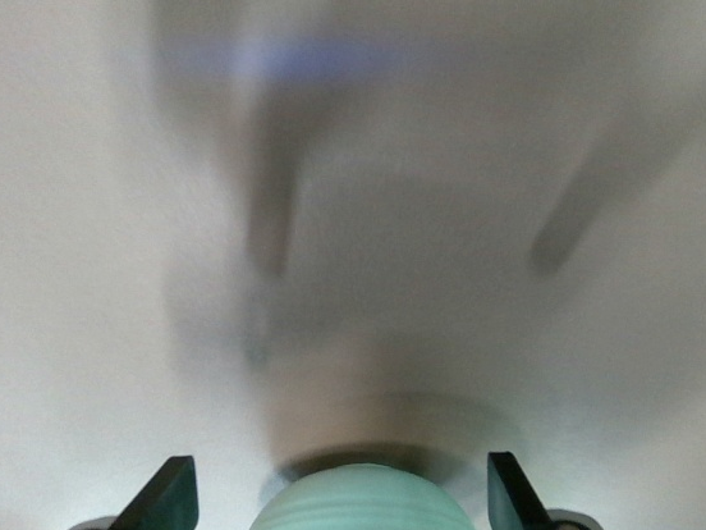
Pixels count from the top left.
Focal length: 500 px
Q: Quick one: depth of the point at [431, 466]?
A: Approximately 25.6 cm.
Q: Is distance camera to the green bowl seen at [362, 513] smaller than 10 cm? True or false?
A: False.
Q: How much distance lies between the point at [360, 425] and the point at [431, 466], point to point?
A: Approximately 5.3 cm.
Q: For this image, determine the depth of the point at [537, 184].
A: Approximately 14.5 cm.
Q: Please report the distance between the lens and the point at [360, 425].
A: Approximately 23.5 cm.
